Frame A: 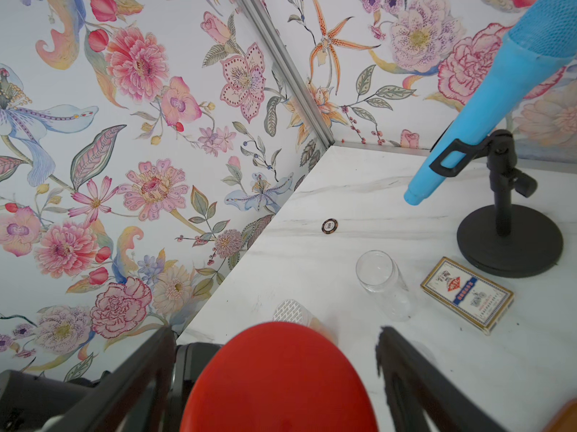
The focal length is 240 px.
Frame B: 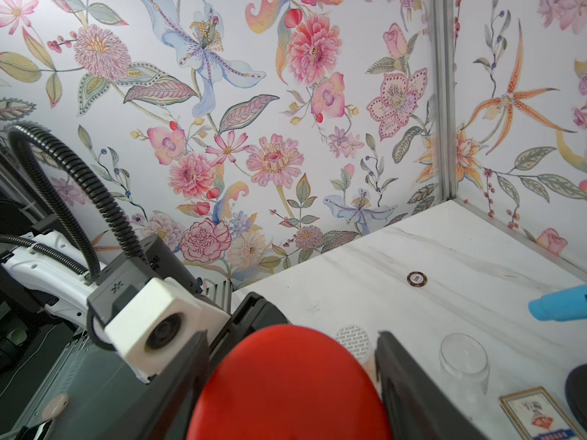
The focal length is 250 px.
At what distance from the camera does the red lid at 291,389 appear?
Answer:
8.3 cm.
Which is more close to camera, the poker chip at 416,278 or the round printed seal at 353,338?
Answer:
The round printed seal.
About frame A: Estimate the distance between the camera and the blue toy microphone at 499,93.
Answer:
22.3 cm.
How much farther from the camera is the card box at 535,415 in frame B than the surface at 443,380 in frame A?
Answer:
26.6 cm.
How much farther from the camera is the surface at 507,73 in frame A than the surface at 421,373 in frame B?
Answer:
13.7 cm.
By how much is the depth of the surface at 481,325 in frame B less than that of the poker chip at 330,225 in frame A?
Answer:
13.9 cm.
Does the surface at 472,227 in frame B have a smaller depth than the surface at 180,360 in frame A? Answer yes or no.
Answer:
No.
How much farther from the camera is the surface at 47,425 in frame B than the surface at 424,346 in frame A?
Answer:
22.4 cm.
